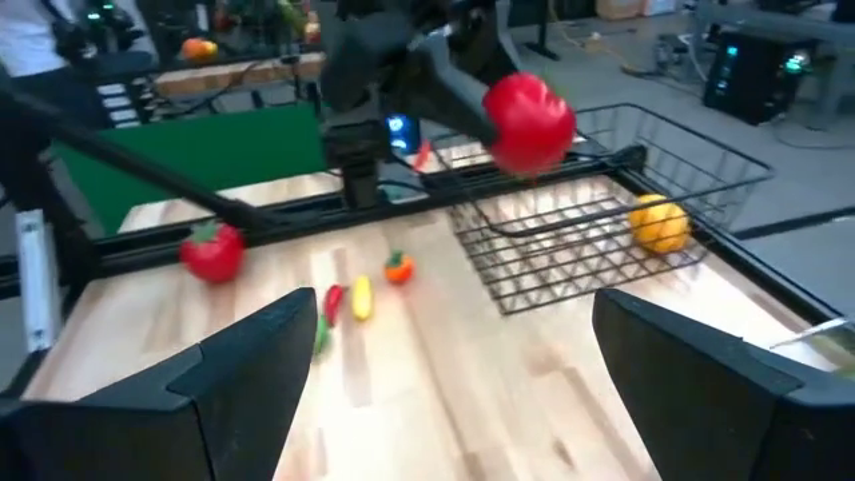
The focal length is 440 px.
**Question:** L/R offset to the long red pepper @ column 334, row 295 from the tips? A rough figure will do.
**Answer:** About 0.11m left.

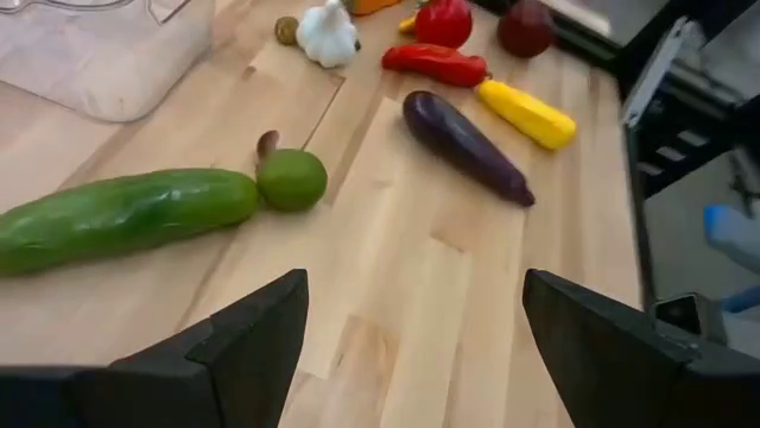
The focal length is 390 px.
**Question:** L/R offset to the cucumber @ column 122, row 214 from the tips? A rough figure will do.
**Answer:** About 0.17m left.

